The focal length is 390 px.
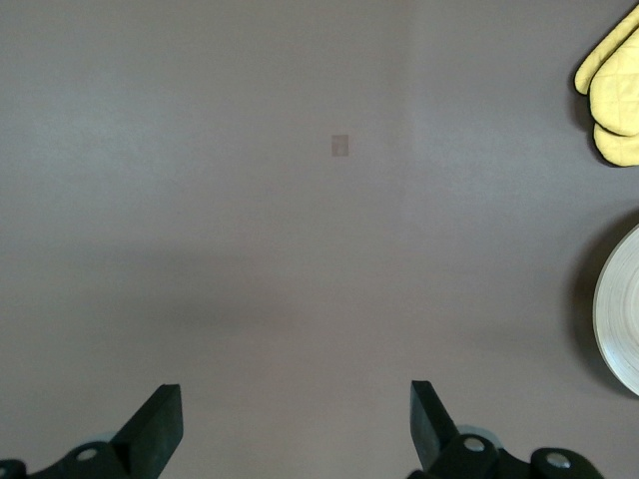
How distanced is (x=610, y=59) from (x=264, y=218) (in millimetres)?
498

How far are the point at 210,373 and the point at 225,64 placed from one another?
45.0 cm

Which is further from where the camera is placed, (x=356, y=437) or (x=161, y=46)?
(x=356, y=437)

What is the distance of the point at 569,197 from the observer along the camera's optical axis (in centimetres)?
54.2

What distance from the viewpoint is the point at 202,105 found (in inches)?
21.14

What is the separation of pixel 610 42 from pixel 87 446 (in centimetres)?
67.5

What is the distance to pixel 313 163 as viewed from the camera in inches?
21.38

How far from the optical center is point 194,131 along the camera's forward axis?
0.541m

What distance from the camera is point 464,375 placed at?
1.895 feet

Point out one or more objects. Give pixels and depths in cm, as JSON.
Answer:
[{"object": "mitt", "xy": [611, 95], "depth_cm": 49.0}]

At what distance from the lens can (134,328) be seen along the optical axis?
0.579m

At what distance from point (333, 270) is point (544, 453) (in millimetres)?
464

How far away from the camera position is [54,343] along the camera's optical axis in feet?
1.918

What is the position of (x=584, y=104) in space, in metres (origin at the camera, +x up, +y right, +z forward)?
(0.192, 0.360, 0.526)

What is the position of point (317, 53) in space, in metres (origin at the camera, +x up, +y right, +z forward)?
(0.260, -0.008, 0.526)

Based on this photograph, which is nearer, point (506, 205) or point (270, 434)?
point (506, 205)

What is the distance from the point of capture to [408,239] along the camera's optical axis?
21.80 inches

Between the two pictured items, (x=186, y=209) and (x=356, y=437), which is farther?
(x=356, y=437)
